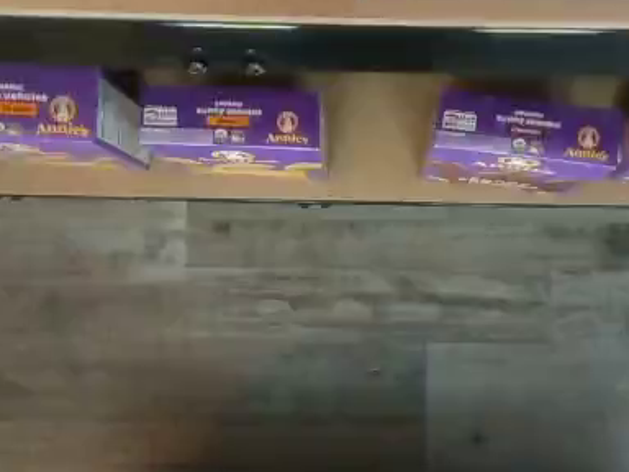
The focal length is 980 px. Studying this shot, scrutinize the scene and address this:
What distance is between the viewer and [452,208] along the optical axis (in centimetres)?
100.3

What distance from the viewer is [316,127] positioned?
2.444ft

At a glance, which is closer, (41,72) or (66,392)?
(41,72)

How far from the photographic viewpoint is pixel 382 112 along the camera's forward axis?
0.932 m

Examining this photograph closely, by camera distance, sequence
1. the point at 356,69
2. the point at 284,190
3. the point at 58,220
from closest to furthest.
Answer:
the point at 356,69 < the point at 284,190 < the point at 58,220

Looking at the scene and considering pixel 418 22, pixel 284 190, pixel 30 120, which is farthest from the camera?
pixel 284 190

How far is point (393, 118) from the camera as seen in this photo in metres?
0.931

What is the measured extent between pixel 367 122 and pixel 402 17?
0.645 metres

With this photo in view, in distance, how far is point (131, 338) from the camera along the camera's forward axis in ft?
3.331

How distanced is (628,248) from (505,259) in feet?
0.405

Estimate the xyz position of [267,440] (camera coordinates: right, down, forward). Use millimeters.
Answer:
(-47, 207, 1003)

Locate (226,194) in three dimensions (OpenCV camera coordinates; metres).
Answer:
(-0.084, -0.040, 0.946)

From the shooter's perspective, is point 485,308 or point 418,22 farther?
point 485,308

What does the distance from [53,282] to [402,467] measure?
0.403 m

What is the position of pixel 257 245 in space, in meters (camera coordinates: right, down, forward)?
(-0.058, 0.009, 1.013)

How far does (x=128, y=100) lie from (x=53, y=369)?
32.0 cm

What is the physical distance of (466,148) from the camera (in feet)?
2.422

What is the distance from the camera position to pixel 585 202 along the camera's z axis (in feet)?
3.120

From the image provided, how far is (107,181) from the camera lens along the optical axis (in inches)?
37.59

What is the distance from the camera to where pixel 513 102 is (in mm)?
734

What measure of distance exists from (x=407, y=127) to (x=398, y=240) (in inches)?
5.13

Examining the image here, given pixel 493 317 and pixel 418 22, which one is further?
pixel 493 317

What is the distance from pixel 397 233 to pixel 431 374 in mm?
147
